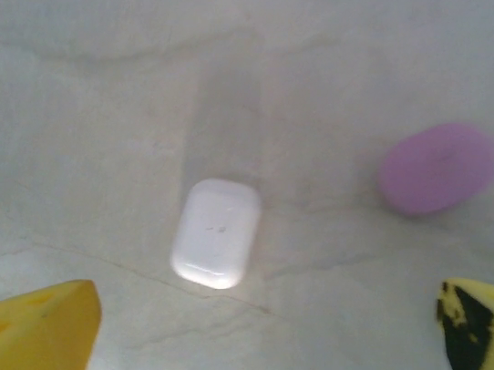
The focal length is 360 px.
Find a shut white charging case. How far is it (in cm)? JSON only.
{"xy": [217, 233], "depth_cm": 20.0}
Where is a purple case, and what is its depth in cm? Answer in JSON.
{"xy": [440, 167], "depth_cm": 18.0}
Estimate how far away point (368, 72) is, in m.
0.231
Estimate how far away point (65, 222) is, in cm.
23.9
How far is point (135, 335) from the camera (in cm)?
20.9
